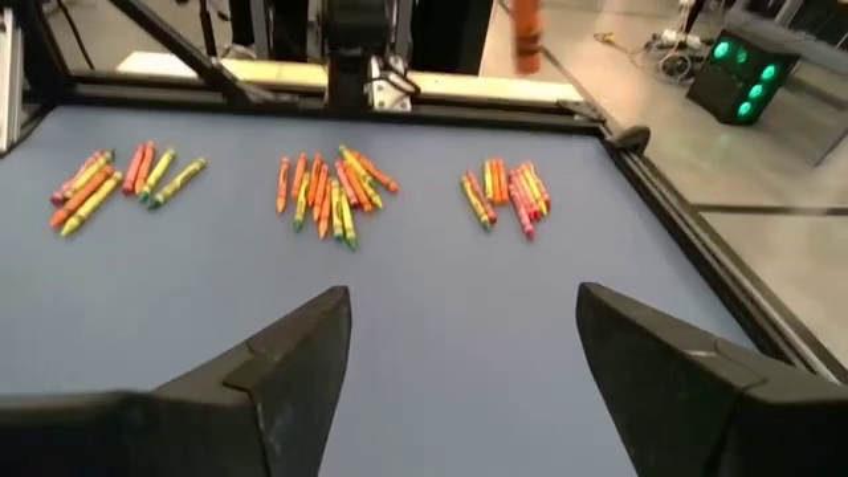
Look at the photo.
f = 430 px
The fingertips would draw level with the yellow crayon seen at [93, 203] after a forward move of 29cm.
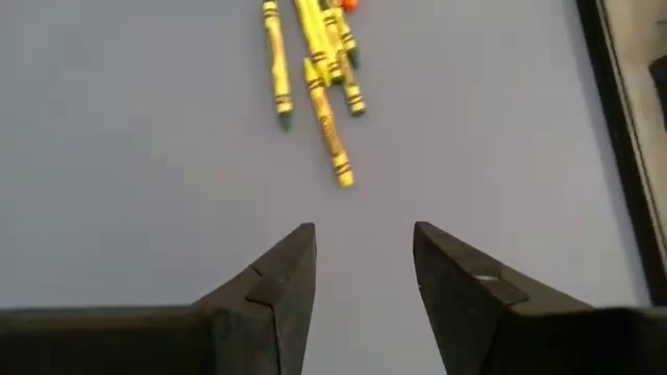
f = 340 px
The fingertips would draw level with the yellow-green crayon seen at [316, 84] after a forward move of 14cm.
